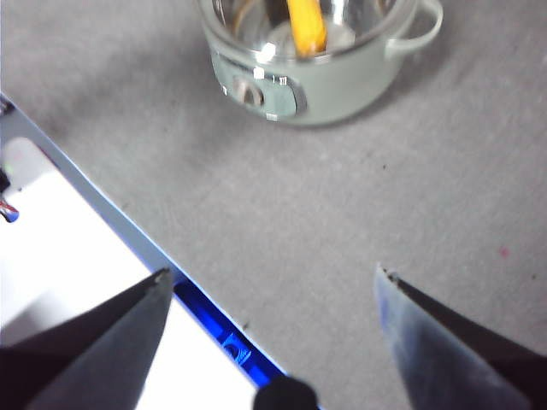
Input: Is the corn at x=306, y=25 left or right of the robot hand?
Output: right
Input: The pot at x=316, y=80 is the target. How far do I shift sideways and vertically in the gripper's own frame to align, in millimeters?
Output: 38 millimeters to the right, then 47 millimeters up
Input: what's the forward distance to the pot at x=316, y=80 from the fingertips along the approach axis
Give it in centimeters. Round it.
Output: 30 centimeters
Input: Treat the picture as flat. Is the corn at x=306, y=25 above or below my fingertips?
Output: above
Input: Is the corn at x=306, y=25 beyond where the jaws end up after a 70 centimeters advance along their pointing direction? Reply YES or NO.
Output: NO
